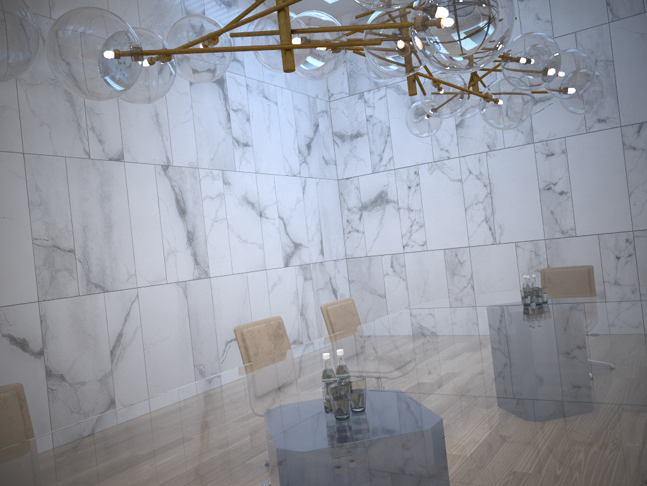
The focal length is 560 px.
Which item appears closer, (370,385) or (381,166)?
(370,385)

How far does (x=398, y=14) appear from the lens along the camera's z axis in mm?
2078

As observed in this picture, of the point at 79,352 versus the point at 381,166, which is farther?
the point at 381,166

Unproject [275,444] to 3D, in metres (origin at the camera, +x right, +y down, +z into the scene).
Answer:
(-0.15, 0.63, 1.75)

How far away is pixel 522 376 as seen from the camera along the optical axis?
7.31 feet

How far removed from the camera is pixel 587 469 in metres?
1.33

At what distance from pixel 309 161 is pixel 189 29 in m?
6.00

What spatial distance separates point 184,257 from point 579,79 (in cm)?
429

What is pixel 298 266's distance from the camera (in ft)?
25.5

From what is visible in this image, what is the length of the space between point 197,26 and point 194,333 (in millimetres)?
4312

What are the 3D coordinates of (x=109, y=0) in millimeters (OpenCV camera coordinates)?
(-2129, -2406, 5579)

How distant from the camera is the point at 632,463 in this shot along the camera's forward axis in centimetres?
134

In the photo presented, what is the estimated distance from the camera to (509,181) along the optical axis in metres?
7.41

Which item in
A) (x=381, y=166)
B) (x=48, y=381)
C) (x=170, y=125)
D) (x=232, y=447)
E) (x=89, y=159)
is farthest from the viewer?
(x=381, y=166)

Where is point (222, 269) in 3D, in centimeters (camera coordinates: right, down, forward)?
(-118, 31, 654)

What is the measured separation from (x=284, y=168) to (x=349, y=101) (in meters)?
1.77

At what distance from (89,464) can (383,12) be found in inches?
73.3

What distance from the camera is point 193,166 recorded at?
6.31 m

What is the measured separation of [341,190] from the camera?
885 centimetres

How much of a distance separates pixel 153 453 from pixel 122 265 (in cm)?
390

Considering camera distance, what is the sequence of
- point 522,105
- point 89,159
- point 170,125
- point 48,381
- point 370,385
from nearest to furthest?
point 370,385 < point 522,105 < point 48,381 < point 89,159 < point 170,125

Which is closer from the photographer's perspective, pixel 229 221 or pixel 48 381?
pixel 48 381

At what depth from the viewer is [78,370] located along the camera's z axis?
4.92 meters
